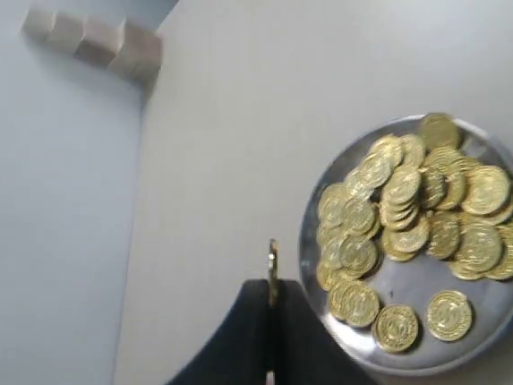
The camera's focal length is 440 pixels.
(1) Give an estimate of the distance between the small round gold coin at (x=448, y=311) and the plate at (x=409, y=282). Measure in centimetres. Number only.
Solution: 3.8
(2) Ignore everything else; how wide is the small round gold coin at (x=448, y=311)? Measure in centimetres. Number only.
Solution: 3.0
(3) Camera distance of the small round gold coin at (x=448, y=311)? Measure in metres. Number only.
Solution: 0.300
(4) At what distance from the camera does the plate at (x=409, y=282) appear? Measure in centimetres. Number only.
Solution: 33.2
